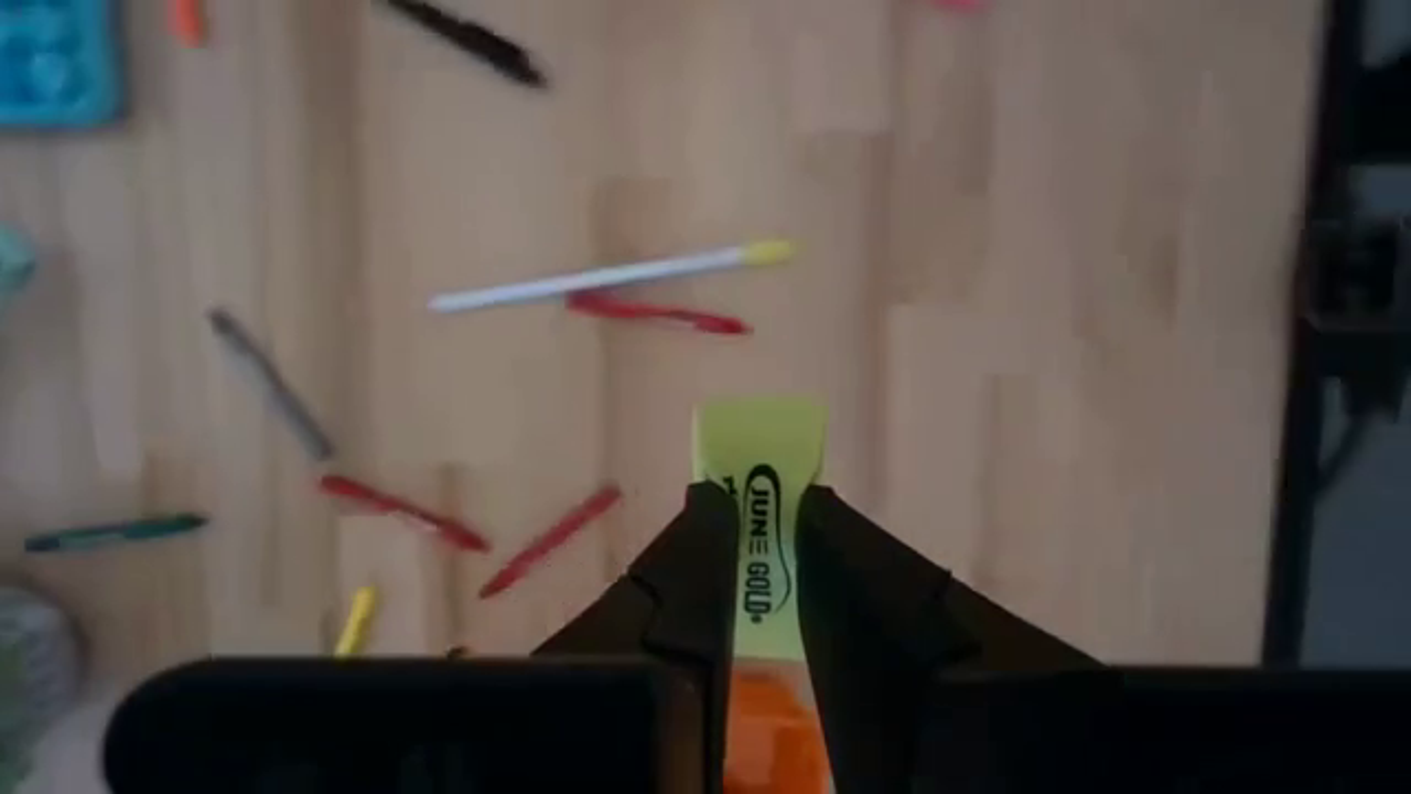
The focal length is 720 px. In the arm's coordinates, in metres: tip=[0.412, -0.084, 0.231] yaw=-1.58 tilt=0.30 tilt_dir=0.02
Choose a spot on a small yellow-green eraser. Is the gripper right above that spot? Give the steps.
Small yellow-green eraser: pixel (761, 444)
Where the gripper would land: (776, 527)
Error right in the picture ≈ -0.003 m
Error up in the picture ≈ 0.013 m
Picture right, in the arm's axes = (cos(yaw), sin(yaw)) = (cos(-1.58), sin(-1.58)) = (-0.009, -1.000)
Picture up, in the arm's axes = (-sin(yaw), cos(yaw)) = (1.000, -0.009)
Move = error right · picture right + error up · picture up = -0.003 · (-0.009, -1.000) + 0.013 · (1.000, -0.009) = (0.013, 0.003) m
New position = tip + move = (0.412, -0.084) + (0.013, 0.003) = (0.425, -0.081) m
Length of the move = √(0.013² + 0.003²) = 0.013 m
Lined up (within 0.02 m)? 0.013 < 0.02, so yes
